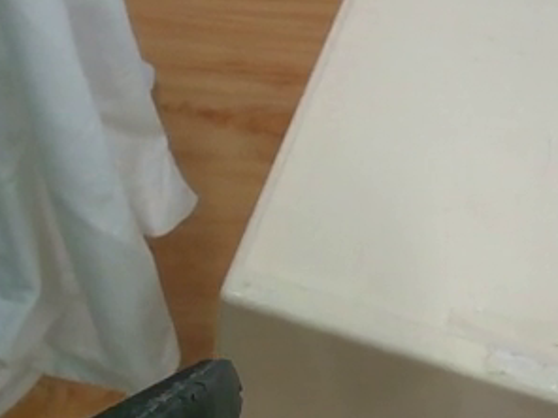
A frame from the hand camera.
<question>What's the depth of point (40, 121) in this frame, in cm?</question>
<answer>around 20.9 cm</answer>
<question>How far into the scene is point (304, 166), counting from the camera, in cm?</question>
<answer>around 23.6 cm</answer>
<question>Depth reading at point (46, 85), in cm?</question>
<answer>around 20.3 cm</answer>
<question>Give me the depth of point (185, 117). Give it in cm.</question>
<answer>around 55.8 cm</answer>
